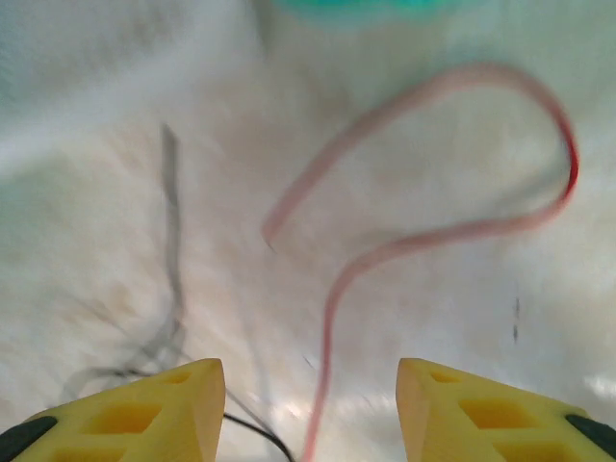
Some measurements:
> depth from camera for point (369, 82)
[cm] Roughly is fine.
21
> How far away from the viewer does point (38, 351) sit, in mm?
320
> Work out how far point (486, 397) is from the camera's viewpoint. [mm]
71
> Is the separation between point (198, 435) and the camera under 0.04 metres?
No.
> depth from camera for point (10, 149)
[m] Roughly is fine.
0.29
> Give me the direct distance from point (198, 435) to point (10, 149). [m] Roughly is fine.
0.31
